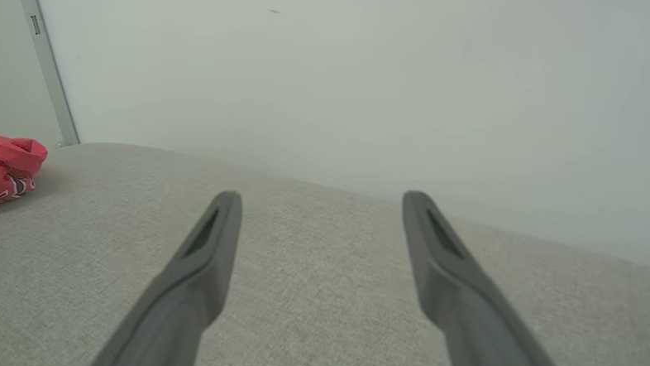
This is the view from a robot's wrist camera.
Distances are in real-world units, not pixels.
The point at (50, 162) and the point at (639, 142) are 26.3 in apart.
From where the picture was taken, the point at (335, 254) is about 11.6 in away.
From where the picture was taken, the wall at pixel (370, 11) is about 19.1 in away.
The z-distance from the camera to the point at (365, 297) is 9.9 in.
The camera sees the point at (441, 52) at a depth of 18.2 in.
A string stretched from the wall at pixel (370, 11) to the point at (441, 52) would measure 4.0 in.
The point at (50, 162) has a depth from the camera of 19.6 in.
